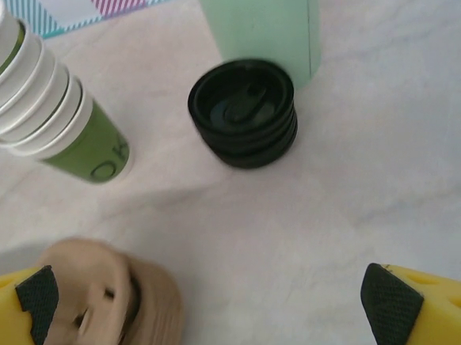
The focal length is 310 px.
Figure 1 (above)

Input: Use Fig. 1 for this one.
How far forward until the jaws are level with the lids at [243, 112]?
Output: Projected onto the approach axis, the distance from the fingertips to the lids at [243, 112] comes to 19.8 centimeters.
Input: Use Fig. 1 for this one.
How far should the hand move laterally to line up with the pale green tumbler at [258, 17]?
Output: The side offset from the fingertips to the pale green tumbler at [258, 17] works out to 4.2 centimeters to the right.
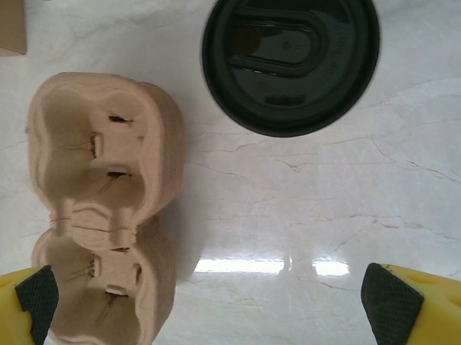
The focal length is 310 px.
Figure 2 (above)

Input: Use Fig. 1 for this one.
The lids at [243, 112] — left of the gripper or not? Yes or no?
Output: no
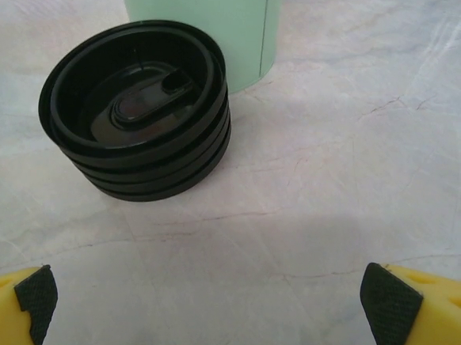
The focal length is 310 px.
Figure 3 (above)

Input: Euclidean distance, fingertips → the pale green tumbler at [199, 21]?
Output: The pale green tumbler at [199, 21] lies roughly 14.3 centimeters from the fingertips.
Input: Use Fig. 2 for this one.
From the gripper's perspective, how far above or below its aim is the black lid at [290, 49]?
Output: The vertical component of the black lid at [290, 49]'s offset from the gripper axis, in the wrist image, is 5.7 centimeters up.
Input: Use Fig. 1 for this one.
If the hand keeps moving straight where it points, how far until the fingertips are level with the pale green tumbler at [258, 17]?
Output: Along the gripper's pointing direction, the pale green tumbler at [258, 17] lies ahead of the fingertips by 21.1 centimeters.
